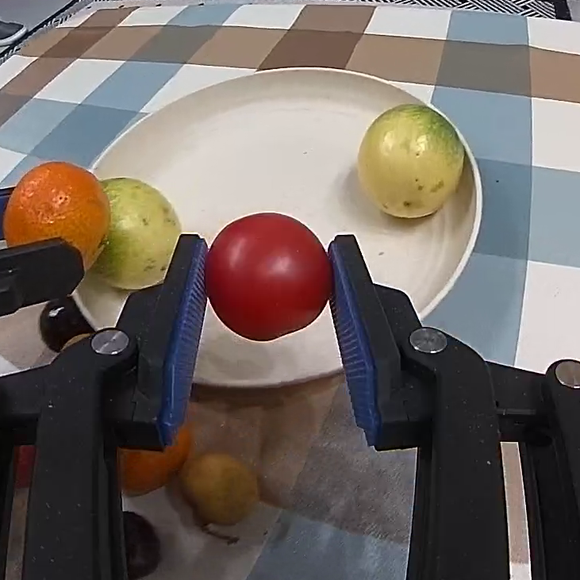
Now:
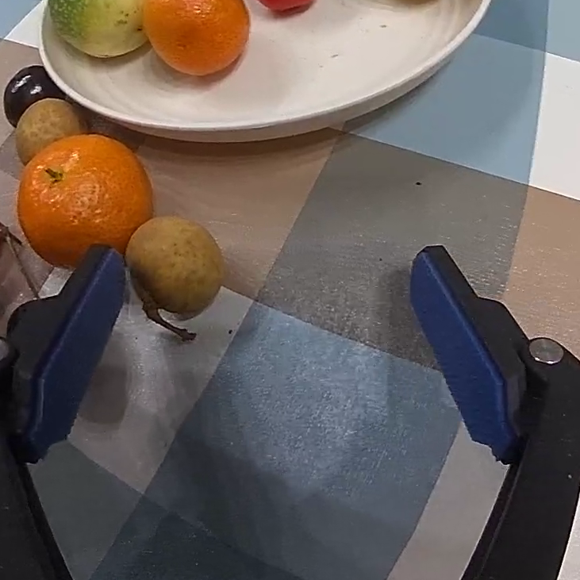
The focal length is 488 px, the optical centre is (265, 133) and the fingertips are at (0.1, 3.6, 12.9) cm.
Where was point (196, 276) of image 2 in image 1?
[236, 498]
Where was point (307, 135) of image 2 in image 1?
[320, 378]
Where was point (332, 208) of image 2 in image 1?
[344, 431]
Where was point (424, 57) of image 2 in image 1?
[420, 295]
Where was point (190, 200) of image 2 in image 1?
[227, 438]
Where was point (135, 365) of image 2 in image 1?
[189, 561]
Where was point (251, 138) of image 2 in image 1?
[273, 386]
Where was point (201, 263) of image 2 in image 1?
[240, 490]
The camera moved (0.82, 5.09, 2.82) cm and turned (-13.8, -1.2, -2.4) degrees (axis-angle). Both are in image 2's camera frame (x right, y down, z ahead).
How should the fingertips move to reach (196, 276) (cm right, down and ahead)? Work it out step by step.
In image 1: (236, 498)
Lens distortion: too large to triangulate
Estimated depth ≈ 12.8 cm
Right of the camera ≈ -1.9 cm
Down from the camera ≈ 3.9 cm
Offset = (right, down, depth) - fingertips = (-1.9, 3.9, 12.8) - (0.1, 3.6, 12.9) = (-2.0, 0.3, -0.1) cm
Between the fingers? maybe
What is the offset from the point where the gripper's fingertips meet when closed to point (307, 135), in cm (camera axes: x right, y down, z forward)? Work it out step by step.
In image 1: (320, 378)
Lens distortion: too large to triangulate
Estimated depth ≈ 17.7 cm
Right of the camera = (x - centre x) * depth / focal length = (307 - 265) * 17.7 / 488 = 1.5 cm
Down from the camera = (y - centre y) * depth / focal length = (135 - 133) * 17.7 / 488 = 0.1 cm
Offset = (right, down, depth) - fingertips = (1.5, 0.1, 17.7) - (0.1, 3.6, 12.9) = (1.4, -3.5, 4.8) cm
Between the fingers? no
